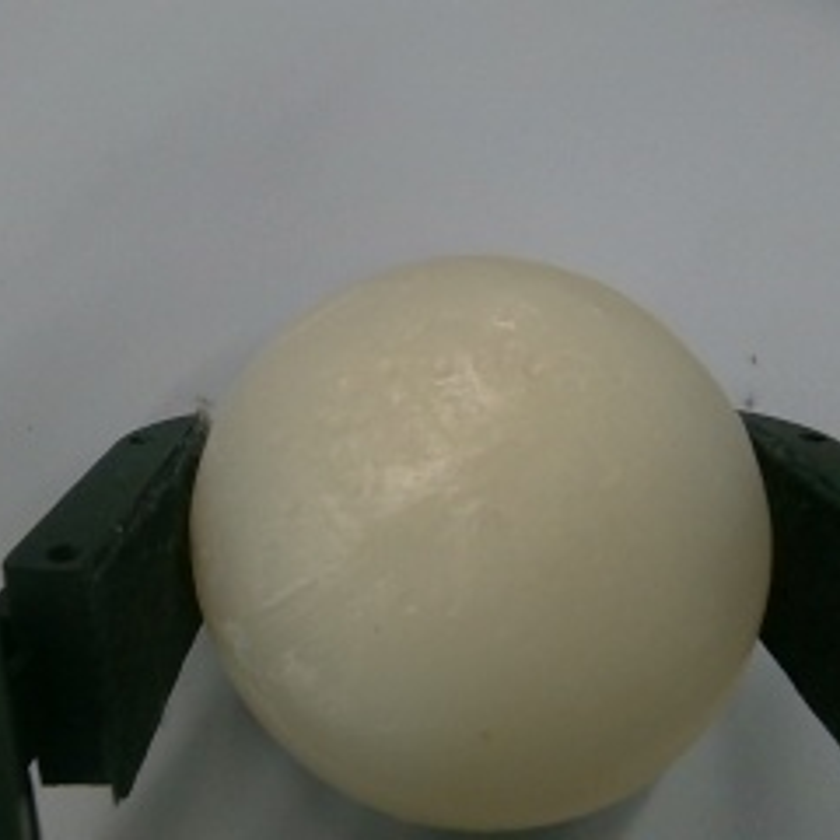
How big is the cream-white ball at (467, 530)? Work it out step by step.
Physical size ≈ 6.0 cm
Edge pixels: (276, 339), (684, 747)
Size in pixels = √((684 − 276)² + (747 − 339)²) = 577 px
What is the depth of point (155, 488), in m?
0.079
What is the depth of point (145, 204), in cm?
14.0
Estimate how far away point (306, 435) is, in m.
0.077
